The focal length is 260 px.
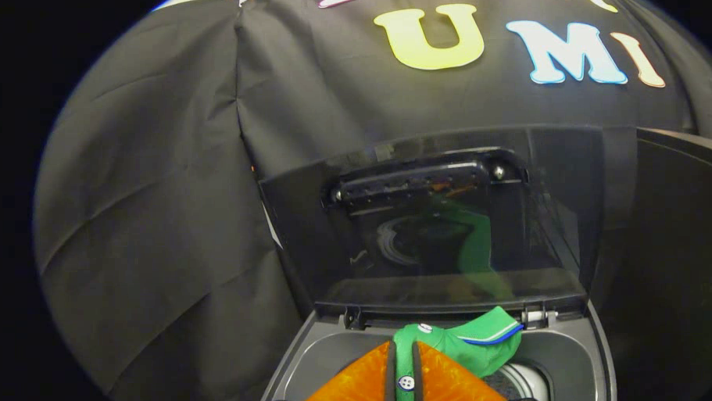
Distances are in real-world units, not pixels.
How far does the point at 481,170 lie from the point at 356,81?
613 mm

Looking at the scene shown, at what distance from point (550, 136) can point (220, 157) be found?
28.72 inches

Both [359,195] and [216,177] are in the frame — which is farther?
[216,177]

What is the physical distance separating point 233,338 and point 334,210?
1.970 ft

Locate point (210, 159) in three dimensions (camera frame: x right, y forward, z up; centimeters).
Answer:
(-40.9, 62.3, 14.5)

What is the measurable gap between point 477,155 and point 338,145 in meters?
0.562

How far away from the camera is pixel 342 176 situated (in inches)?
10.93

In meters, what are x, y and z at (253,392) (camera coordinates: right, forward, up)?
(-0.376, 0.529, -0.645)

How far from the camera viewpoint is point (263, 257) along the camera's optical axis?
2.330 ft

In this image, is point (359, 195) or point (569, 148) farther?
point (359, 195)

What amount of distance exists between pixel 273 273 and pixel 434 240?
1.952 ft

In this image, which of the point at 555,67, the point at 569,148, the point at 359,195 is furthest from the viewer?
the point at 555,67

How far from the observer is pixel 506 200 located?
216 mm

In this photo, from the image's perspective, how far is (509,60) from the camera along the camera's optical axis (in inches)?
21.90

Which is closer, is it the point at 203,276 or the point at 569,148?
the point at 569,148

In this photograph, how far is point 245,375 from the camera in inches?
21.30

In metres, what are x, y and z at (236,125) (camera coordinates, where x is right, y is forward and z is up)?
(-0.369, 0.686, 0.267)

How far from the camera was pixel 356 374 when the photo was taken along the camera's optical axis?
9.1 cm

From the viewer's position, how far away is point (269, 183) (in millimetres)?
320

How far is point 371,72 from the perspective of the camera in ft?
2.216

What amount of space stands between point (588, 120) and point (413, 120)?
547 mm

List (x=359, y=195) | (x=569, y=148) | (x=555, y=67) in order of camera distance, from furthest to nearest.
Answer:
(x=555, y=67) > (x=359, y=195) > (x=569, y=148)

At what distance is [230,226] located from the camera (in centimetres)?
65.0
